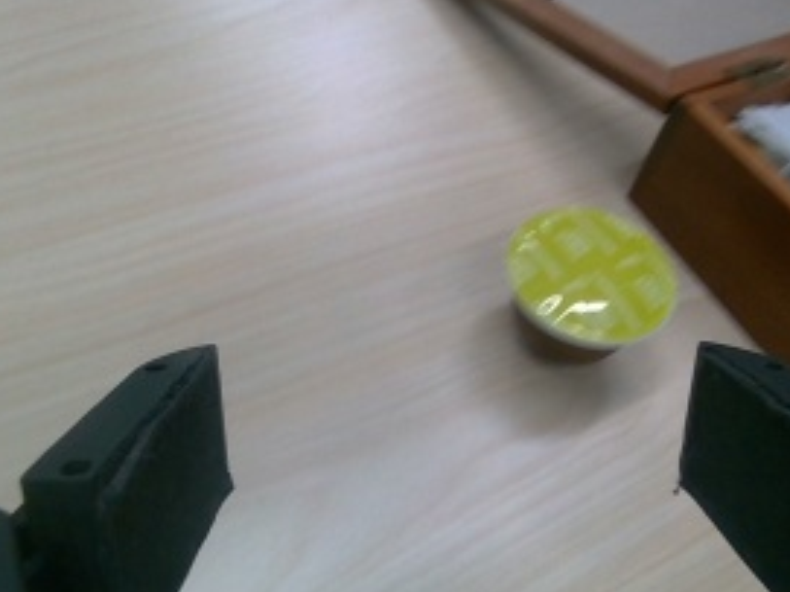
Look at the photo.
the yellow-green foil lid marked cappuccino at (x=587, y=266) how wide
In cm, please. 5.2
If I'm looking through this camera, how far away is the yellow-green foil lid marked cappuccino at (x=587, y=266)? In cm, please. 19.6
